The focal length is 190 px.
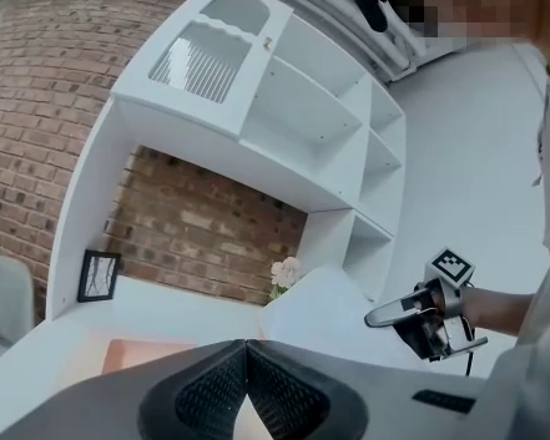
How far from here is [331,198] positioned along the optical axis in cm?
59.1

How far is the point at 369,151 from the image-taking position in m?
0.781

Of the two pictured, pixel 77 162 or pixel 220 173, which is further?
pixel 220 173

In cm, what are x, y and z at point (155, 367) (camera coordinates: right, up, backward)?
(-4.6, -5.8, -5.1)

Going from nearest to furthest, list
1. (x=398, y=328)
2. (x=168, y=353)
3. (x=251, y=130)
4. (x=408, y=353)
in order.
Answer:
(x=408, y=353)
(x=398, y=328)
(x=168, y=353)
(x=251, y=130)

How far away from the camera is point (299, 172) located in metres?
0.498

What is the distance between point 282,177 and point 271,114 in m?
0.368

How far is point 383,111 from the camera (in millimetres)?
876

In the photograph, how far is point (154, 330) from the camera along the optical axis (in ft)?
1.242

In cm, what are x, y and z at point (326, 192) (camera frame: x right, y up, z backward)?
(14.9, 8.1, -55.5)

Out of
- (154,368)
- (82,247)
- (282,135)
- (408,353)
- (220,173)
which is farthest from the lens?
(282,135)

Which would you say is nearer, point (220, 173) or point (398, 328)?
point (398, 328)

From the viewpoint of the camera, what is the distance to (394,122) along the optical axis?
0.887 meters

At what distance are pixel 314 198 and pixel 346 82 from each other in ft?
2.068

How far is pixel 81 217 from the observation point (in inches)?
11.81

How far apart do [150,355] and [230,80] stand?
645 mm

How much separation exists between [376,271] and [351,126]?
0.571 metres

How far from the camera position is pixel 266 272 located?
2.581 ft

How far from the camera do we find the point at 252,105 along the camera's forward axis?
0.706 m

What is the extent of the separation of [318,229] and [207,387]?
680 mm

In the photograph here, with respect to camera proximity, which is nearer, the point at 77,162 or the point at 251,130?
the point at 77,162

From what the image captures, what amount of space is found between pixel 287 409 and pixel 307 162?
83.7cm

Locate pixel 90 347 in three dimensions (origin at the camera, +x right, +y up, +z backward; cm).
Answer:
(-28.0, -18.9, -16.5)
